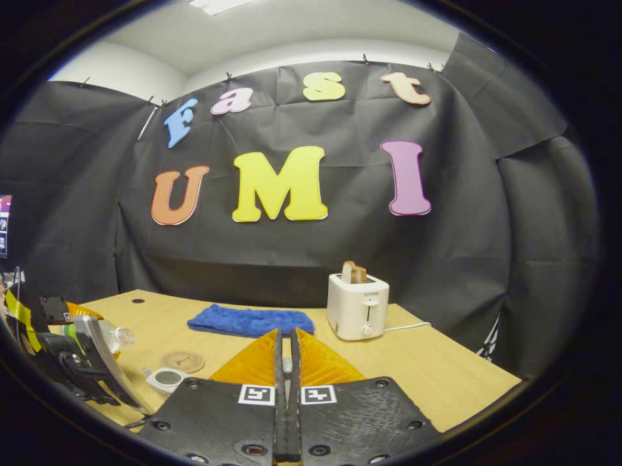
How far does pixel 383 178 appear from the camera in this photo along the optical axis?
664 mm

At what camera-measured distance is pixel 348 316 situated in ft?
1.45

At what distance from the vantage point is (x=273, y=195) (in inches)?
29.04

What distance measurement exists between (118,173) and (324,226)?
1246 millimetres

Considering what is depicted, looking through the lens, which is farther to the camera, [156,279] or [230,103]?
[230,103]

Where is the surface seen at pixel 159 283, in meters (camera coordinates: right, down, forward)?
(-0.692, 0.264, 0.751)

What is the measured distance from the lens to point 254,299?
711mm

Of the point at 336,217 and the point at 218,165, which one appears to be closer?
the point at 336,217

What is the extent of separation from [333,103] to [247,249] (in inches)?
32.14

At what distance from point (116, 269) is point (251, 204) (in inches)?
35.29

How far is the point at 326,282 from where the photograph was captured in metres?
0.68

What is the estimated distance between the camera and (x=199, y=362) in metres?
0.30

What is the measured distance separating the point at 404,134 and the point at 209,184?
830 millimetres

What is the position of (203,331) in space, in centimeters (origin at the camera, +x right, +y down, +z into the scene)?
(-29.1, 30.9, 46.0)

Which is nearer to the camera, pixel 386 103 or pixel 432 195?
pixel 432 195

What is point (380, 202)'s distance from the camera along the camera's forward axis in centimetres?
66.0

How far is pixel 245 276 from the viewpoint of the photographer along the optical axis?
70.6 cm

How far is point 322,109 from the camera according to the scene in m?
0.79

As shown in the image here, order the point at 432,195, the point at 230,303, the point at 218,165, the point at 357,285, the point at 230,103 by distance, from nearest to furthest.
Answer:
the point at 357,285, the point at 432,195, the point at 230,303, the point at 218,165, the point at 230,103

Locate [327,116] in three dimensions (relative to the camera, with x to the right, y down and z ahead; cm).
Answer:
(8.6, -57.5, 77.4)

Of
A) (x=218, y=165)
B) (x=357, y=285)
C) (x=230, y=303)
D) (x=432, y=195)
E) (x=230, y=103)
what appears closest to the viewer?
(x=357, y=285)

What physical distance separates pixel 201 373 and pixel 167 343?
16.1cm

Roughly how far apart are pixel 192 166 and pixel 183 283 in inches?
24.05
